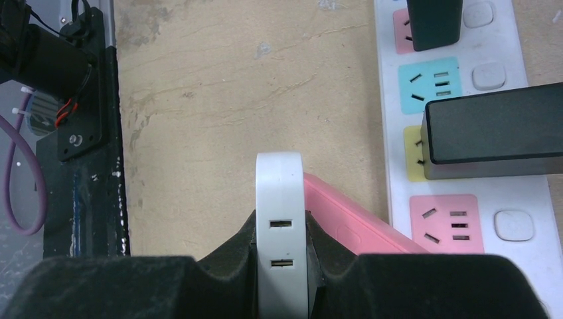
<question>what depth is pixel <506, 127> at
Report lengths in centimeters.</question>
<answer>11.6 cm</answer>
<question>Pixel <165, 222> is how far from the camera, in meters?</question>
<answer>0.263 m</answer>
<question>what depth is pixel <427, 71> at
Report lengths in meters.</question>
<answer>0.177 m</answer>
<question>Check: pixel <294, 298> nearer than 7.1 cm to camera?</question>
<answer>No</answer>
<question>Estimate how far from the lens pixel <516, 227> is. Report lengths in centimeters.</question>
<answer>14.2 cm</answer>
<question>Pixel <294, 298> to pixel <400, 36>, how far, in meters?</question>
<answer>0.176 m</answer>
